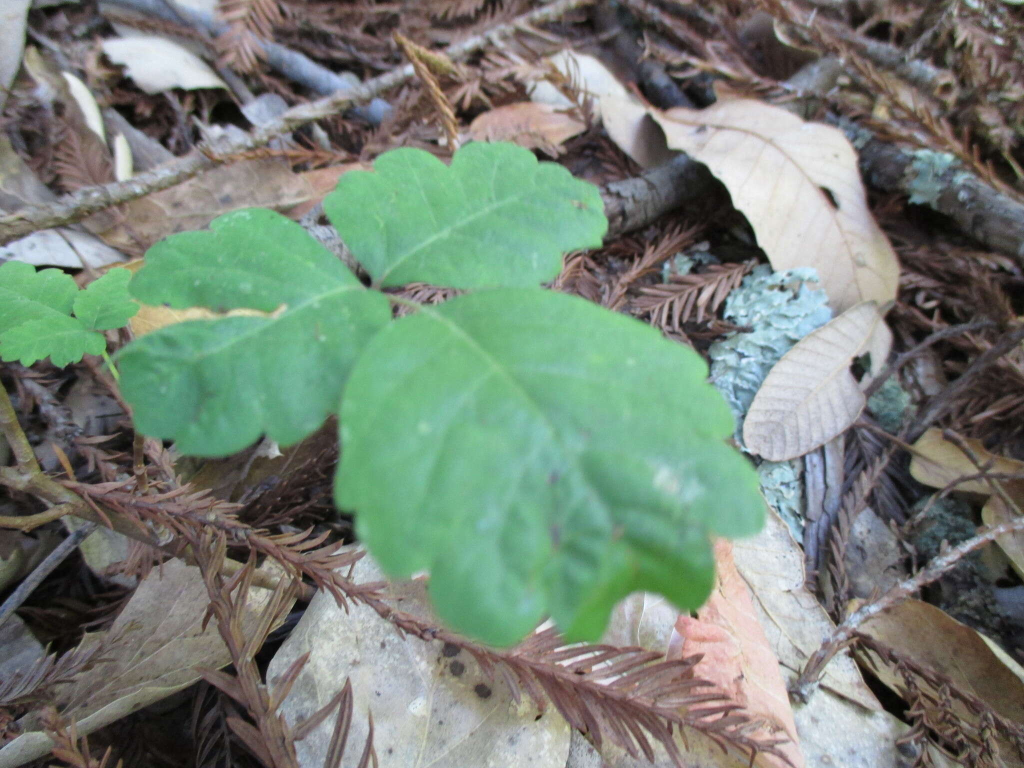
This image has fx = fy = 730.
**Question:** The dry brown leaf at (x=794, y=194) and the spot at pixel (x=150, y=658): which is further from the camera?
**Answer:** The dry brown leaf at (x=794, y=194)

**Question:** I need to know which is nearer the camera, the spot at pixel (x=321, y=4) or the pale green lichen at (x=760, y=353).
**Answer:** The pale green lichen at (x=760, y=353)

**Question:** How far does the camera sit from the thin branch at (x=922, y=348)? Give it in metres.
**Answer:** 0.150 m

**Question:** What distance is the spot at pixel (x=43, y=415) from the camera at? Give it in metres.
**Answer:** 0.118 m

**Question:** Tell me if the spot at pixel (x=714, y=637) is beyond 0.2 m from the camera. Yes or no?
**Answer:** No

